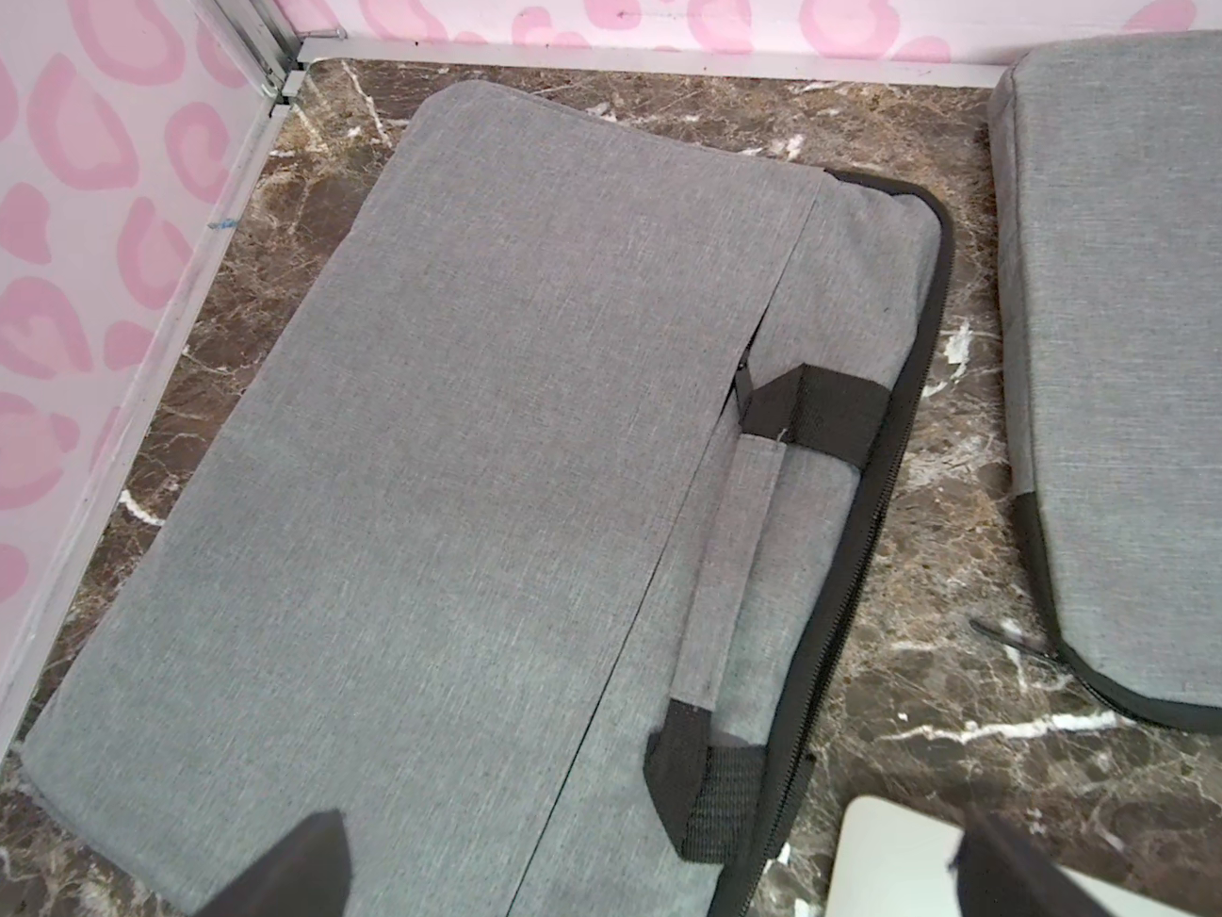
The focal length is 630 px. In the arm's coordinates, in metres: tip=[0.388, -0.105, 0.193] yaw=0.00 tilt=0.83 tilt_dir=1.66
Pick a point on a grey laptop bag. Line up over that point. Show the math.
Grey laptop bag: pixel (450, 461)
Where the gripper would land: (688, 783)
Error right in the image ≈ -0.103 m
Error up in the image ≈ 0.122 m
Image right, in the arm's axes = (cos(yaw), sin(yaw)) = (cos(0.00), sin(0.00)) = (1.000, 0.000)
Image up, in the arm's axes = (-sin(yaw), cos(yaw)) = (0.000, 1.000)
Move = error right × image right + error up × image up = -0.103 × (1.000, 0.000) + 0.122 × (0.000, 1.000) = (-0.103, 0.122) m
Target = tip + move = (0.388, -0.105) + (-0.103, 0.122) = (0.285, 0.017) m
Length of the move = √((-0.103)² + 0.122²) = 0.160 m
Already lined up (within 0.02 m)? 0.160 ≥ 0.02, so no
